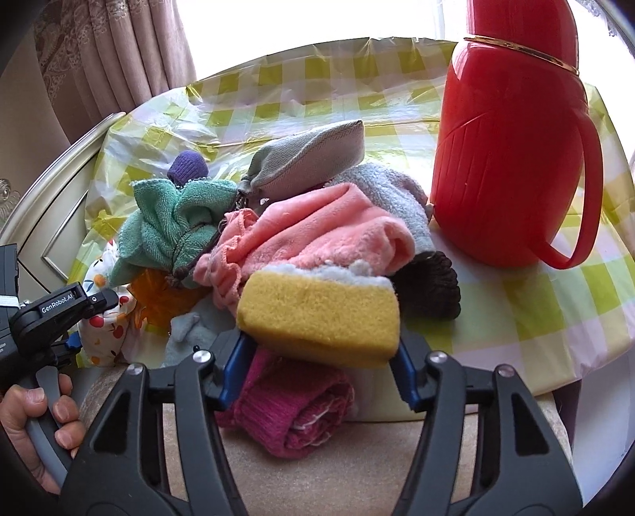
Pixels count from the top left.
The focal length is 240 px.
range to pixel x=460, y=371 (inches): 2.5
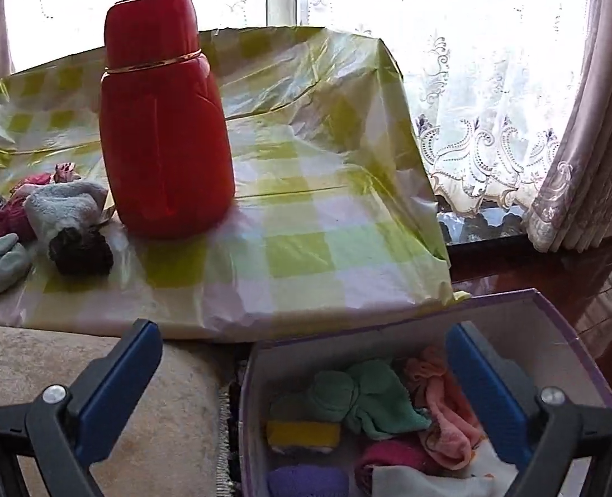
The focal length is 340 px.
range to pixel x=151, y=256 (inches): 12.0
